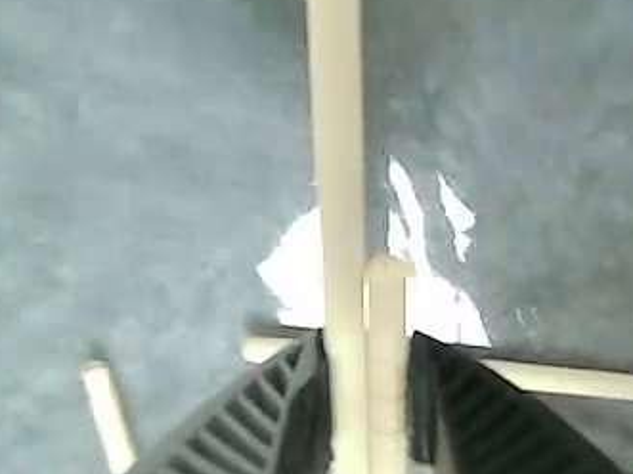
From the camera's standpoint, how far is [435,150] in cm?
17.0

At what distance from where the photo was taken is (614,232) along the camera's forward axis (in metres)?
0.175

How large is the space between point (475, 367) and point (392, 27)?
0.070 meters

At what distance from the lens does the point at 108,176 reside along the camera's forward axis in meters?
0.178

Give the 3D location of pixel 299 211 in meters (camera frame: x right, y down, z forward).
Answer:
(-0.003, -0.005, 0.178)

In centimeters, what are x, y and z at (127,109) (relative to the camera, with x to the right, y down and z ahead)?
(-3.6, -2.5, 17.1)

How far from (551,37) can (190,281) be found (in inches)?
3.54

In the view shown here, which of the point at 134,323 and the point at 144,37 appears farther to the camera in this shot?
the point at 134,323

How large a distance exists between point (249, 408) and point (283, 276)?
75 mm

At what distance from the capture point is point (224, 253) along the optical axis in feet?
0.603

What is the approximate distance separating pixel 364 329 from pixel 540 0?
2.84 inches

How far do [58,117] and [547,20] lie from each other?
0.095 meters

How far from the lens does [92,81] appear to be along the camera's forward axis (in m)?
0.169

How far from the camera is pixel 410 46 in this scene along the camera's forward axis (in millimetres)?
161

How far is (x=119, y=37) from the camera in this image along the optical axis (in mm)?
165

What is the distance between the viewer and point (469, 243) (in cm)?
17.8

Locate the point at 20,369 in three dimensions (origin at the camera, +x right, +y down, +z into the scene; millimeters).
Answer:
(-65, 29, 201)

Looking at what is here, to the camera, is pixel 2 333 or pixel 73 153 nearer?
pixel 73 153

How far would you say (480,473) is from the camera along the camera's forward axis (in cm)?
9.8

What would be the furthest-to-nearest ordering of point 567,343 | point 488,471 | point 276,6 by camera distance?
point 567,343 > point 276,6 > point 488,471

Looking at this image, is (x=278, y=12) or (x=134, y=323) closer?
(x=278, y=12)

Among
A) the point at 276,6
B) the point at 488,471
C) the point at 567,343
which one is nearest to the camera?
the point at 488,471
